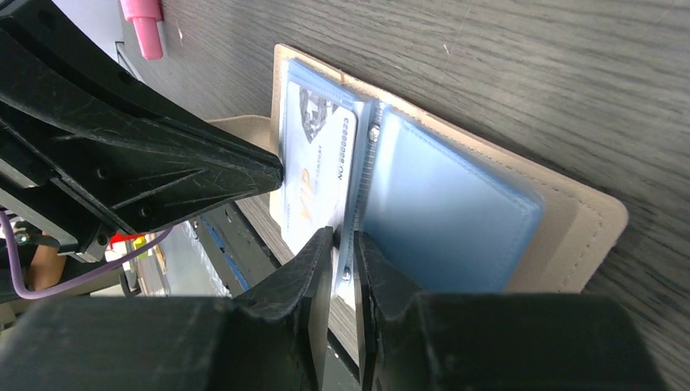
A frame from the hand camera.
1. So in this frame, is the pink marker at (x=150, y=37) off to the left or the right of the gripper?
left
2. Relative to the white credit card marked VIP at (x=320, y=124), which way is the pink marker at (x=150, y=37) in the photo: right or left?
left
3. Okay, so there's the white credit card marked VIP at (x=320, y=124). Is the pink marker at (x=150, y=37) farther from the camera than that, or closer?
farther
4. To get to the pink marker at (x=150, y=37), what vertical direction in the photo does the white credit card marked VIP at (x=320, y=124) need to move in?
up
